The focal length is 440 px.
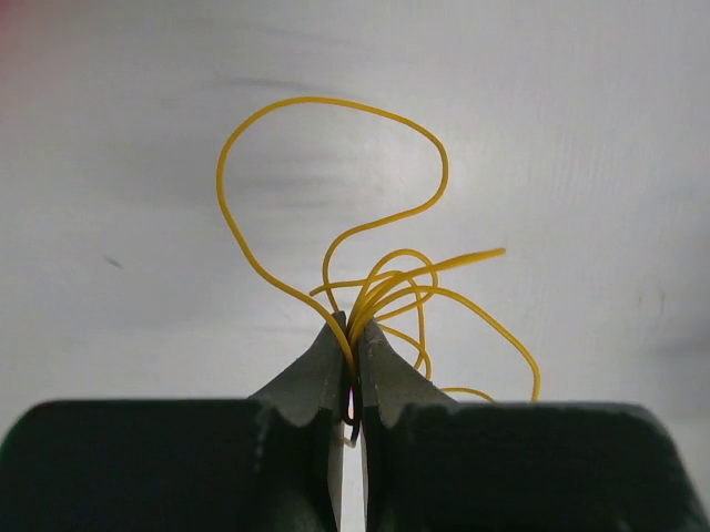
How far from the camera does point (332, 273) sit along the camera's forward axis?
227 millimetres

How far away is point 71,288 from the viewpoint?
207mm

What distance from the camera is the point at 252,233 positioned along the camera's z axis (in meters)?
0.212

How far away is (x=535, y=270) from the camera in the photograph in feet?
0.809

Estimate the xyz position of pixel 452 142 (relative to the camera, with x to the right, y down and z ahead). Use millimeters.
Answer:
(46, -64, 213)

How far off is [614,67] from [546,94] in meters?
0.037

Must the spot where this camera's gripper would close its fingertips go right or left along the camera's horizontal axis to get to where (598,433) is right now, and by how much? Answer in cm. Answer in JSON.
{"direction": "right", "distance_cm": 1.9}

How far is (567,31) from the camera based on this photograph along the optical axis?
0.204 metres

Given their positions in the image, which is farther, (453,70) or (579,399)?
(579,399)

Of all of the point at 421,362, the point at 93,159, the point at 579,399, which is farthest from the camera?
the point at 579,399

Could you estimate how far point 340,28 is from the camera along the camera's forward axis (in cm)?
18.8

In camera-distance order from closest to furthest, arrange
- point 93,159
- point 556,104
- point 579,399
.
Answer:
point 93,159, point 556,104, point 579,399

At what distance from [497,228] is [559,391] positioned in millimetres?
126

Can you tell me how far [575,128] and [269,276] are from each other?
0.568ft

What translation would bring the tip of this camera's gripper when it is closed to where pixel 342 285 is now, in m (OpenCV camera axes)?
(-0.007, -0.011, 0.080)

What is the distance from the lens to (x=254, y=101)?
19.2cm

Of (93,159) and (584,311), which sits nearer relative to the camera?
(93,159)

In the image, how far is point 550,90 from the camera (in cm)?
21.2

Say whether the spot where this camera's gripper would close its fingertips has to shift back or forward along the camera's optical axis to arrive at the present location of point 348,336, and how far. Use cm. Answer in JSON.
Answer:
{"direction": "back", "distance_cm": 2.3}

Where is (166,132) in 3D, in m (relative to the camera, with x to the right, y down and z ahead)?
(-0.084, -0.062, 0.190)

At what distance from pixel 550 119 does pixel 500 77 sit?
0.114 feet

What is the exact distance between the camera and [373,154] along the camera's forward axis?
0.209m

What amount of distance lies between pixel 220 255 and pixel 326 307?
0.061m

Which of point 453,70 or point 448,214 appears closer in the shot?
point 453,70

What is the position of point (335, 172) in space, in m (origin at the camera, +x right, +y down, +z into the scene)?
(-0.011, -0.048, 0.209)

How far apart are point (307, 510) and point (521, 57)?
21.5 cm

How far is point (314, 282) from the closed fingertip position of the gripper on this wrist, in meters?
0.081
